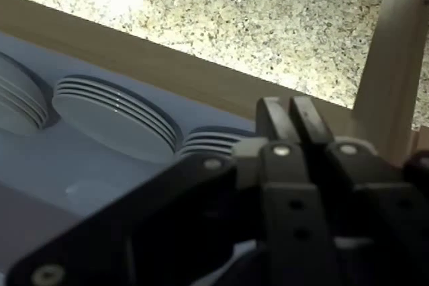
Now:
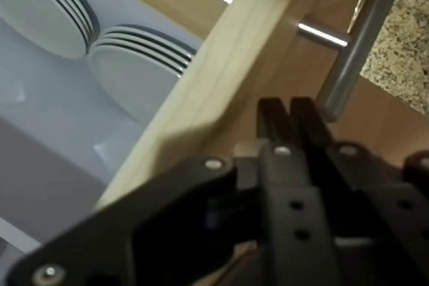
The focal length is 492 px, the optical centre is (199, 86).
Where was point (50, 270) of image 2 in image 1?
on the gripper
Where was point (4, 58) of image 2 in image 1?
[101, 172]
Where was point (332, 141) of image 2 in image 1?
on the gripper
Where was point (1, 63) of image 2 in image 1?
[100, 178]
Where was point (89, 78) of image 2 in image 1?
hidden
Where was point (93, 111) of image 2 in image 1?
hidden
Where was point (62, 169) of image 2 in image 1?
hidden
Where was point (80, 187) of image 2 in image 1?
hidden
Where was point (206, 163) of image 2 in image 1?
on the gripper
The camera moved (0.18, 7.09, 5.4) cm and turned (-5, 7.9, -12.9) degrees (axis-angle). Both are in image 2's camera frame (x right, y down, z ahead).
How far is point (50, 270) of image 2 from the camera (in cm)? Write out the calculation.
In image 1: it moves with the camera, so can't triangulate
Depth: about 8.7 cm
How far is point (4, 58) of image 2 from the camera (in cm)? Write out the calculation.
In image 1: (101, 172)
Lens distortion: small
Corrected for the turn = (101, 172) rotated by (5, -7.9, 12.9) degrees = (17, 99)
Shift in y = 99 - 58 = 41 px
Pixels from centre = 99 - 86 = 13 px
Depth = (focal length * move down - pixels from centre * move ahead) / shift = (492 * 7.09 - 13 * 5.4) / 41 = (3488.28 - 70.2) / 41 = 3418.08 / 41 = 83.4 cm
